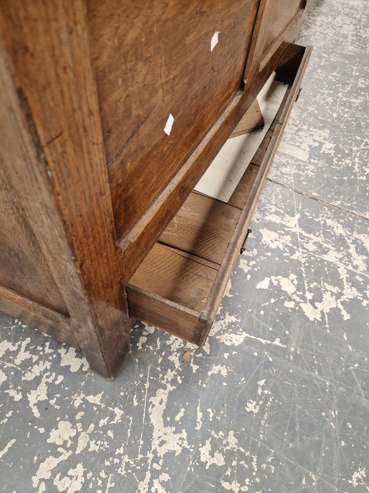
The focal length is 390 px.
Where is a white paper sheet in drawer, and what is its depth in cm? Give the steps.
Location: (241, 147)
Endpoints: (210, 196), (282, 83)
Size in the image = √((282 - 210)² + (196 - 83)²) = 134 px
Physical size ≈ 38.0 cm
Depth = focal length · physical size / size in the image = 390 · 38.0 / 134 = 110.6 cm
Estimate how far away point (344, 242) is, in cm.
107.2
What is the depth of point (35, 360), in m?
0.805
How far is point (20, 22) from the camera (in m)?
0.329
